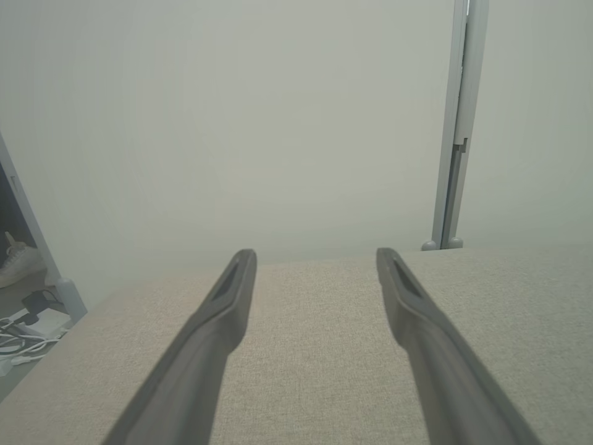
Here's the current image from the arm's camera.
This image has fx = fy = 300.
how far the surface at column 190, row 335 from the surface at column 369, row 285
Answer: 13.9 inches
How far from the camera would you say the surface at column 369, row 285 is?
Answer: 15.7 inches
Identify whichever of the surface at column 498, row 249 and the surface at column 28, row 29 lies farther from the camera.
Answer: The surface at column 28, row 29
